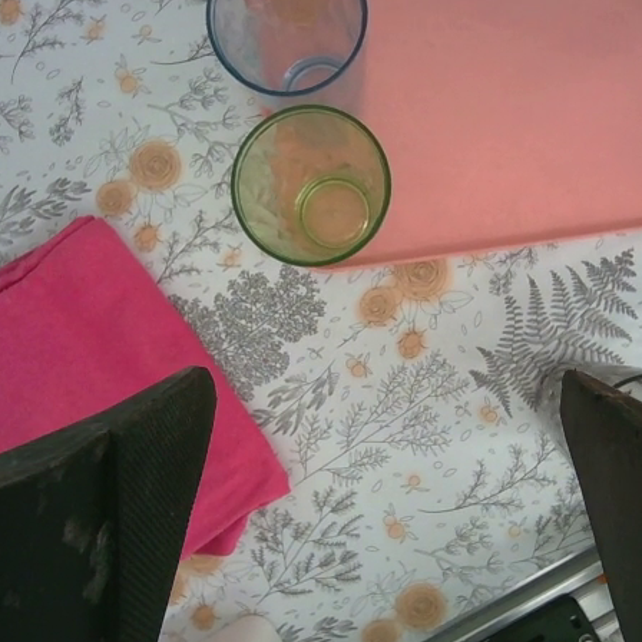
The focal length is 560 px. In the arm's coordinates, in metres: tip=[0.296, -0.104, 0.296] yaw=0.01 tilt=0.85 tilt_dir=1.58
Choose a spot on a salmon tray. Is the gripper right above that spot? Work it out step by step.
Salmon tray: pixel (572, 93)
Spot straight below the gripper: (392, 328)
Offset right in the image ≈ 0.138 m
Offset up in the image ≈ 0.178 m
Image right, in the arm's axes = (cos(yaw), sin(yaw)) = (cos(0.01), sin(0.01)) = (1.000, 0.010)
Image up, in the arm's axes = (-sin(yaw), cos(yaw)) = (-0.010, 1.000)
Move = offset right * image right + offset up * image up = 0.138 * (1.000, 0.010) + 0.178 * (-0.010, 1.000) = (0.136, 0.179) m
New position = tip + move = (0.296, -0.104) + (0.136, 0.179) = (0.432, 0.075) m
Distance to move = sqrt(0.136^2 + 0.179^2) = 0.225 m
Lined up (within 0.02 m)? 0.225 >= 0.02, so no
